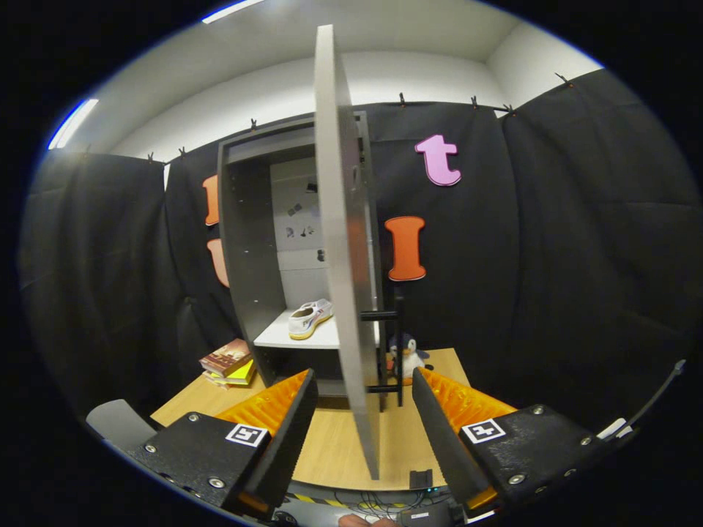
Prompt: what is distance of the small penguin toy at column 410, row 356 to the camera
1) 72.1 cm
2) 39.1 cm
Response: 1

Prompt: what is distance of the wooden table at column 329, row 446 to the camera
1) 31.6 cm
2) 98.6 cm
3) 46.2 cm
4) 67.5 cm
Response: 3

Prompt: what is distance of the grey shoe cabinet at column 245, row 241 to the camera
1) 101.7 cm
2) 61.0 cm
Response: 2

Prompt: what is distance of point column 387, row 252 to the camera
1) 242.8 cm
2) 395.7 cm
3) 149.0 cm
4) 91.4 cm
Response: 4

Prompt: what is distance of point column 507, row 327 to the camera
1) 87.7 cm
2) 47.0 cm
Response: 1

